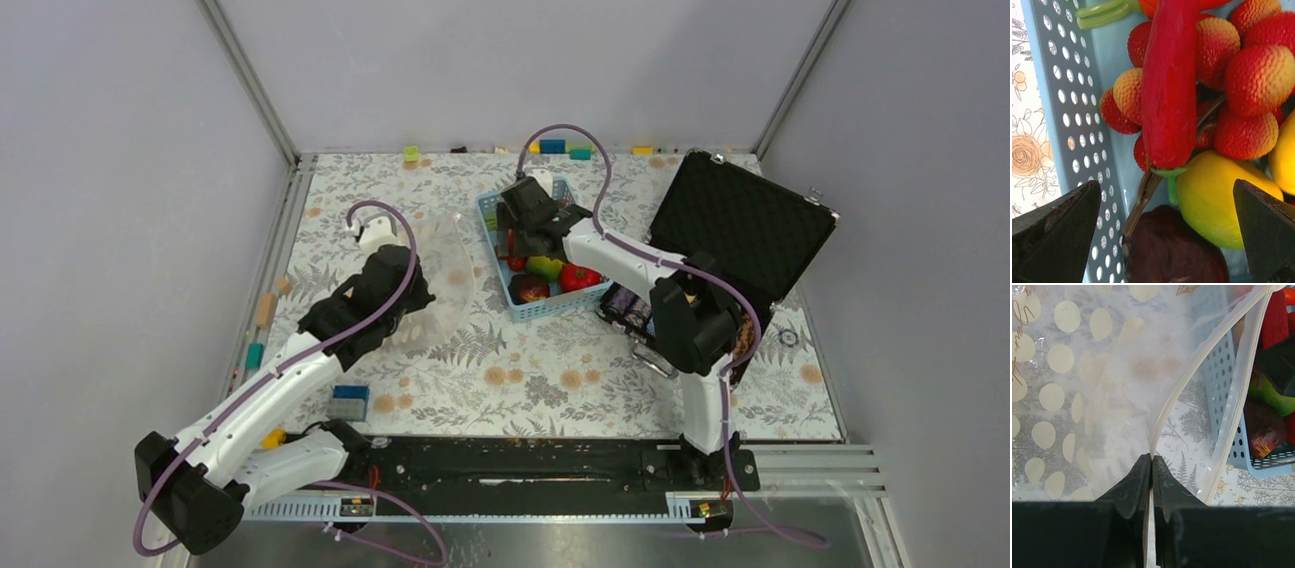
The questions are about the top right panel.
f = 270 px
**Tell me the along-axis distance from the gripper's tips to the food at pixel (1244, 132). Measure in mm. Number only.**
31

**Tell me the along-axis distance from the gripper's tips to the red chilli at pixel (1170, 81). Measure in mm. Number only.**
33

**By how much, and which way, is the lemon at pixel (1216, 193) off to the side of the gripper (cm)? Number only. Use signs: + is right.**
+3.0

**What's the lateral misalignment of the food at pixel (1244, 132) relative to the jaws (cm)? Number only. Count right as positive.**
+4.6

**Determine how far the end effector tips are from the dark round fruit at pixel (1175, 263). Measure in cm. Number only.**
6.2

